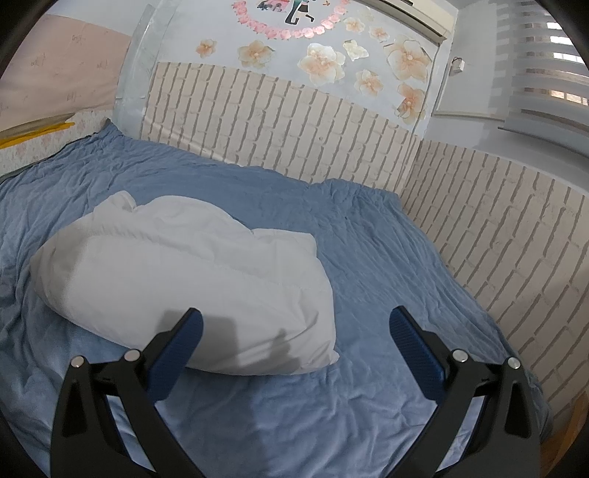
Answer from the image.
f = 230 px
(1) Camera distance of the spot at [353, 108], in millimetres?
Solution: It's 1206 millimetres away.
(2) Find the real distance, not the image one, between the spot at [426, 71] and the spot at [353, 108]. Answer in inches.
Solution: Just about 26.4 inches.
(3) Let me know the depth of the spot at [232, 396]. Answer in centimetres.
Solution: Its depth is about 26.4 centimetres.
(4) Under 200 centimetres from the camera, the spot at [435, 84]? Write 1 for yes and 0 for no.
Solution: 1
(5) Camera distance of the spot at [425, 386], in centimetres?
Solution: Maybe 6.5 centimetres.
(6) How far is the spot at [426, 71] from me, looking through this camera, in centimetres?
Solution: The spot at [426, 71] sits about 103.0 centimetres away.
